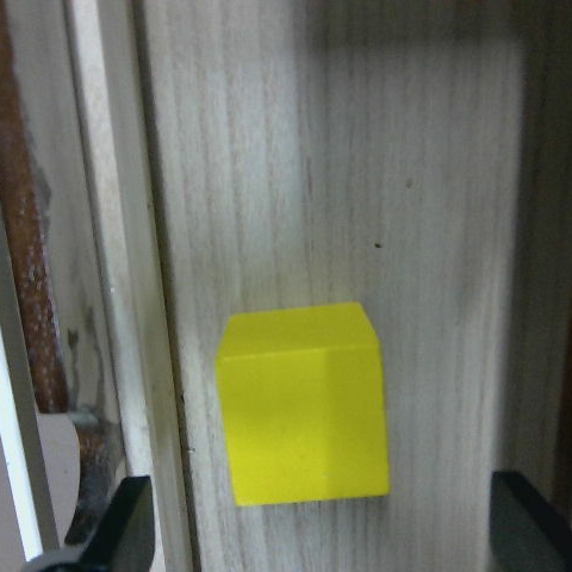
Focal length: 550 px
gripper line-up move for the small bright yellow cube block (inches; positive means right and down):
-0.2, -1.3
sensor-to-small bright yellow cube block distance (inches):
6.4
